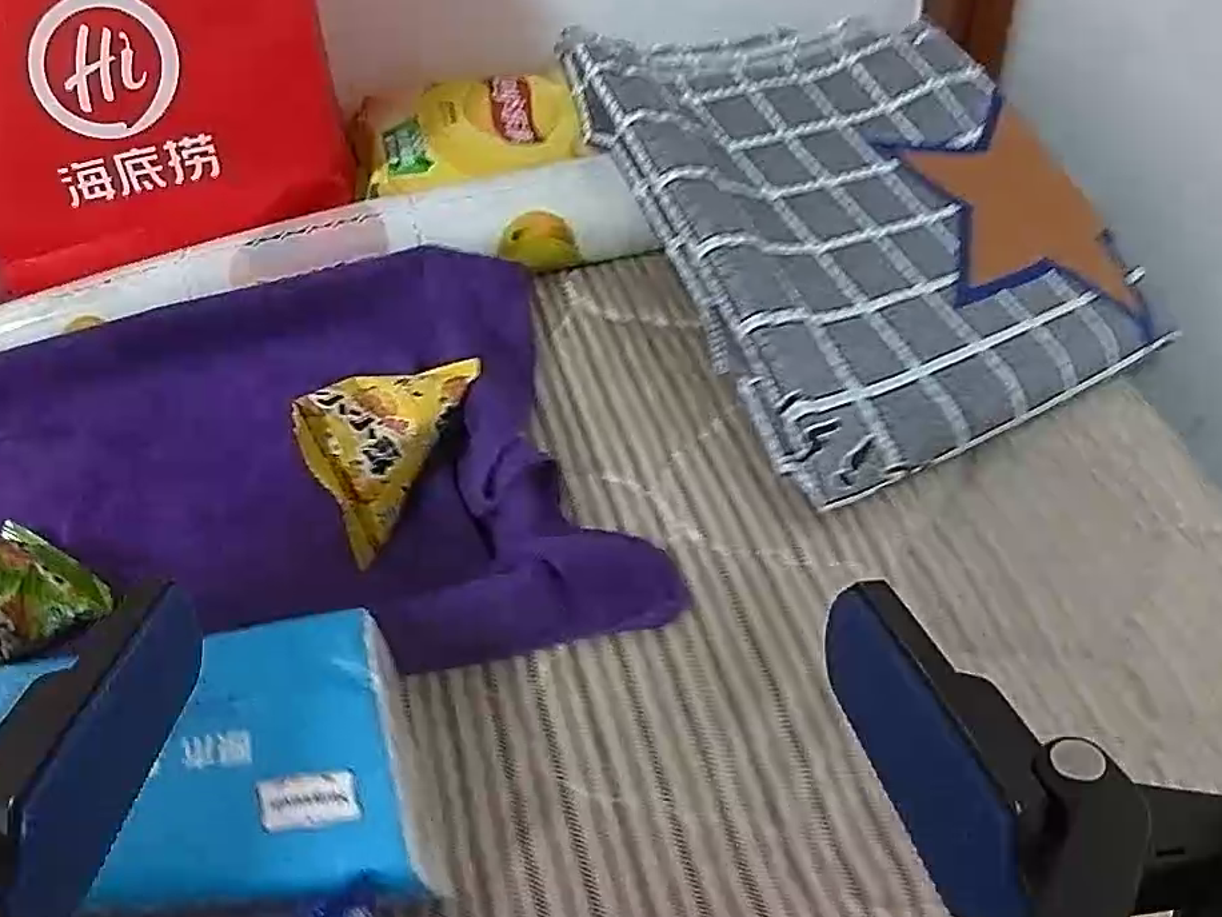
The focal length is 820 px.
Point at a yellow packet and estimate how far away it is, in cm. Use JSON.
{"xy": [367, 431], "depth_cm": 30.7}
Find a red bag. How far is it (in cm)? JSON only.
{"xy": [100, 15], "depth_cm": 34.5}
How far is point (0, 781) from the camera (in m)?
0.061
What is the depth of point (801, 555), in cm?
30.6
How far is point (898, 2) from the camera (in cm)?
55.4
